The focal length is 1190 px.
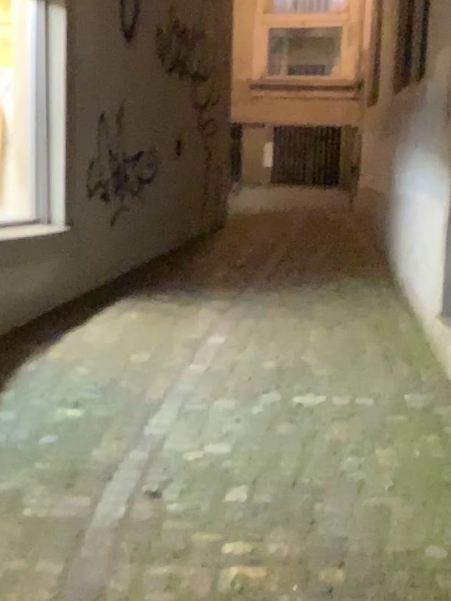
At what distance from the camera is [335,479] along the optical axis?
3675 millimetres

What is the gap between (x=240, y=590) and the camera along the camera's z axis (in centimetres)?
292

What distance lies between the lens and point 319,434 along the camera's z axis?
4092 mm

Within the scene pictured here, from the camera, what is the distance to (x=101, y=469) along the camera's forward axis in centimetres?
376

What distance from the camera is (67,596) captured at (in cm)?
287

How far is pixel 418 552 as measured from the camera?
3151 millimetres

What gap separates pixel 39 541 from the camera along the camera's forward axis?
3202 millimetres
